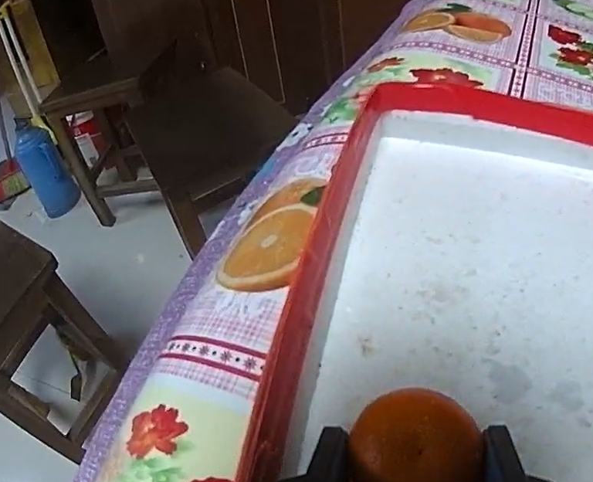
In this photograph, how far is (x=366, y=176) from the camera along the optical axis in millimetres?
197

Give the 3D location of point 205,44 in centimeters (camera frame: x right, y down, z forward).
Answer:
(-28.2, -56.1, 126.7)

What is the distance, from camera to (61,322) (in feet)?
3.40

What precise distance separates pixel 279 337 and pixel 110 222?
1.47 metres

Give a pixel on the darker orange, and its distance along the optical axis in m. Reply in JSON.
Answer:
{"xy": [416, 453], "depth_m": 0.095}

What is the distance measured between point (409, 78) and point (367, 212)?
120 mm

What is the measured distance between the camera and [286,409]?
122 mm

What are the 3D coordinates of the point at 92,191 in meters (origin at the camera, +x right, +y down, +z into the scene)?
(-0.644, -0.171, 1.386)

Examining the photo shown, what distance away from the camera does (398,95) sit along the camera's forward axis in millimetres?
202

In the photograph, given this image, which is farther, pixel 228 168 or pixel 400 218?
pixel 228 168

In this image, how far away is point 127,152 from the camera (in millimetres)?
1509

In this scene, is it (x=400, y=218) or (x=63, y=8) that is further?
(x=63, y=8)

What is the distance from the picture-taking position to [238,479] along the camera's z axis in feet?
0.33

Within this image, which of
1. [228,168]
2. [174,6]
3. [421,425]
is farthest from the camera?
[174,6]

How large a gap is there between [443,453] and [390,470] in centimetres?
1.3

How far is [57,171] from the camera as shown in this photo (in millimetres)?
1498

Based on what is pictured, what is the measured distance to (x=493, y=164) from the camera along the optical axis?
0.20 meters
